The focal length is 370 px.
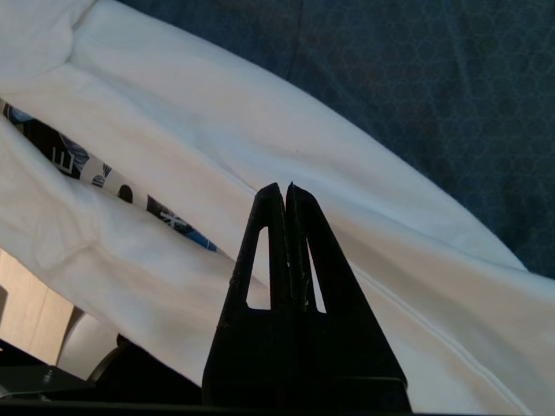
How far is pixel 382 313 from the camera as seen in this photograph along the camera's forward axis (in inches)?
6.46

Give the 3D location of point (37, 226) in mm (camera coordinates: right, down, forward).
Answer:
(-142, 11, 211)

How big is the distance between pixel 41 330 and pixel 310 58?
1425 mm

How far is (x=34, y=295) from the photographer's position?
1.18 metres

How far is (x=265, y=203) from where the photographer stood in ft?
0.39

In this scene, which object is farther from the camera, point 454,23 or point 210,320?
point 210,320

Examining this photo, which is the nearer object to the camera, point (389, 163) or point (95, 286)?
point (389, 163)

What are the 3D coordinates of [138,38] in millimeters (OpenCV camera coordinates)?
(-60, -73, 155)

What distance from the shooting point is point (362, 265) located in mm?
159

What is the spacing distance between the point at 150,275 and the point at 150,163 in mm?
63

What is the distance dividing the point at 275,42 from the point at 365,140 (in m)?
0.06

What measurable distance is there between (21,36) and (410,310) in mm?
208

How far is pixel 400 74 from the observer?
6.23 inches

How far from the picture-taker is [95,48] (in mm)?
156

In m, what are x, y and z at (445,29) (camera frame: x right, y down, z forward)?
(0.064, -0.068, 0.147)

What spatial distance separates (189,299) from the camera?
19.4 cm

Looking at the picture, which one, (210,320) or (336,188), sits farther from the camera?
(210,320)

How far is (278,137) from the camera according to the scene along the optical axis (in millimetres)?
153

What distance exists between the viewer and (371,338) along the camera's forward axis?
79 millimetres

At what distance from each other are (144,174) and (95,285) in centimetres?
9.2

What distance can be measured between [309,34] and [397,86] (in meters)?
0.04
